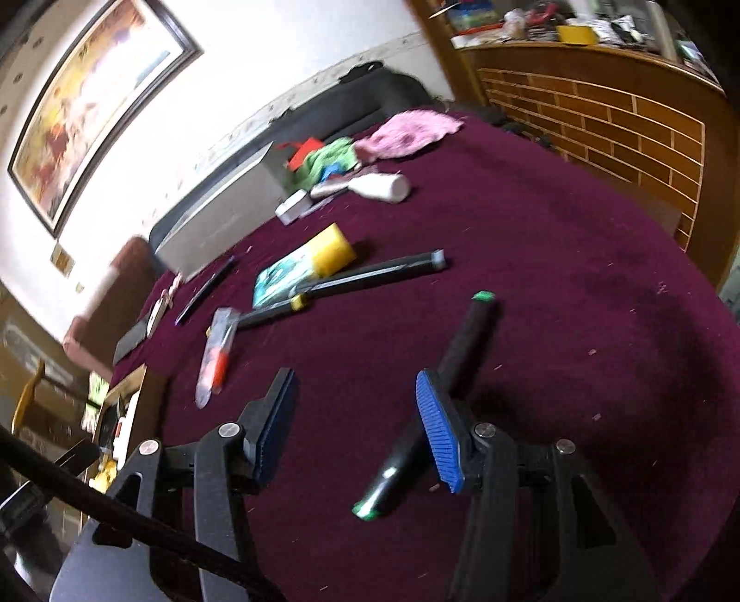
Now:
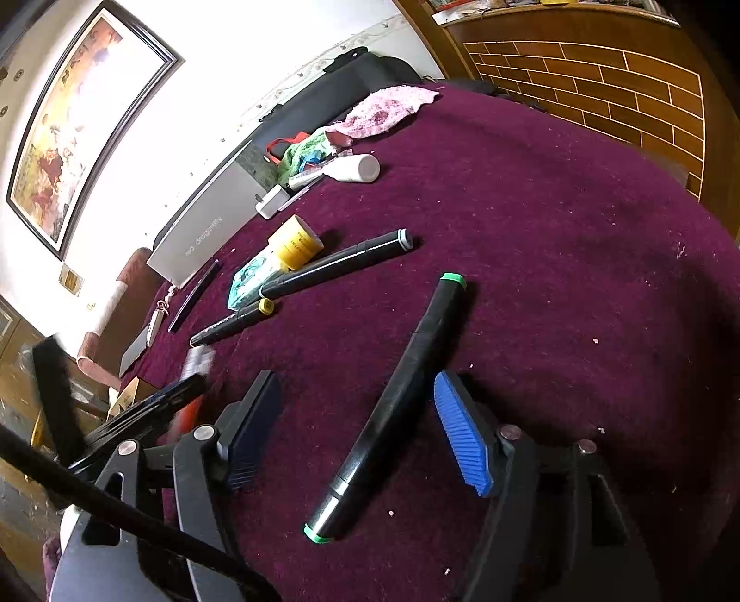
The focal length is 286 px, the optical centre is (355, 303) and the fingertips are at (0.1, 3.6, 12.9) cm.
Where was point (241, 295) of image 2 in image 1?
[269, 294]
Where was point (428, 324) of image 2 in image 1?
[467, 334]
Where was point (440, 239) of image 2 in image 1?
[469, 262]
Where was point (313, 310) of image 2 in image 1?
[347, 314]
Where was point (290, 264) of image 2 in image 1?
[324, 269]
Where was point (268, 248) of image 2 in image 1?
[298, 252]
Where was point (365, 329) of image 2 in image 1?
[400, 336]
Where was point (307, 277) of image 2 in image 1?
[345, 284]
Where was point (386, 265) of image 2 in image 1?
[420, 281]
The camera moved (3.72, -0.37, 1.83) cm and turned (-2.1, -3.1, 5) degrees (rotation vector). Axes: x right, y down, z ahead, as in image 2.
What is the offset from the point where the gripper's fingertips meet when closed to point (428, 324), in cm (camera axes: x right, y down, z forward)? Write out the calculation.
Match in image 1: (467, 334)
Lens distortion: too large to triangulate
Depth ≈ 12.7 cm
Right of the camera = (x - centre x) * depth / focal length = (428 - 355) * 12.7 / 286 = 3.2 cm
Down from the camera = (y - centre y) * depth / focal length = (324 - 303) * 12.7 / 286 = 0.9 cm
From the fingertips = (right, down, depth) - fingertips = (3.2, 0.9, 12.7) - (0.1, 3.6, 12.9) = (3.1, -2.7, -0.2) cm
Between the fingers? no
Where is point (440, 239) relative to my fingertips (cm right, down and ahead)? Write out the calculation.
Match in image 1: (469, 262)
Lens distortion: too large to triangulate
Depth ≈ 17.0 cm
Right of the camera ≈ 5.3 cm
Down from the camera ≈ -4.0 cm
From the fingertips = (right, down, depth) - fingertips = (5.3, -4.0, 17.0) - (0.1, 3.6, 12.9) = (5.2, -7.6, 4.1) cm
Between the fingers? no
